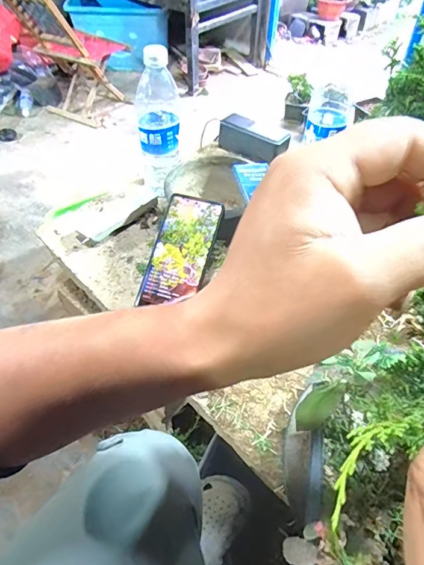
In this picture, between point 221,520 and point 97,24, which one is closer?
point 221,520

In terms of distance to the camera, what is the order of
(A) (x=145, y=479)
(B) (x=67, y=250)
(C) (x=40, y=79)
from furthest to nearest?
(C) (x=40, y=79), (B) (x=67, y=250), (A) (x=145, y=479)

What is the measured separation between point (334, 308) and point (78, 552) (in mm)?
328

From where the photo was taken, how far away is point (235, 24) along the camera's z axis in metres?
2.294

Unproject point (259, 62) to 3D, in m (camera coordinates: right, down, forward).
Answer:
(0.282, -1.293, 2.403)

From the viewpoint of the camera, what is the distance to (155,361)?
18.0cm

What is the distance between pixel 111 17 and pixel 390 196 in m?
2.439

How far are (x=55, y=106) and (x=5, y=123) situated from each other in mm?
252

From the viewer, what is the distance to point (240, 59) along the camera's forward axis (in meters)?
2.463

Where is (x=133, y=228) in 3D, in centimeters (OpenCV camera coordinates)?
(-12.3, -8.5, 64.0)

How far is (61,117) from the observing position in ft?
6.603

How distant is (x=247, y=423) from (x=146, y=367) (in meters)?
0.286

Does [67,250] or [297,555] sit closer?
[297,555]

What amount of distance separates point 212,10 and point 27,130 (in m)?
1.061

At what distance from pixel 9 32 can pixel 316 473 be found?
2318 mm

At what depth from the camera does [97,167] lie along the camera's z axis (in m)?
1.946

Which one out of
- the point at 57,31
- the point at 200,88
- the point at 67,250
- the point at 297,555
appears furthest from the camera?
the point at 200,88

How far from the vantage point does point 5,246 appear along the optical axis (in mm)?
1543

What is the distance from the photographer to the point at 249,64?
2481mm

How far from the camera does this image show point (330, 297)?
140 millimetres

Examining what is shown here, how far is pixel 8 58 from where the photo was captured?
1.944 meters

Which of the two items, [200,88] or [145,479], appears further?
[200,88]

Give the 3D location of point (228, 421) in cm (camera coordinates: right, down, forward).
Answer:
(1.8, 14.9, 43.7)
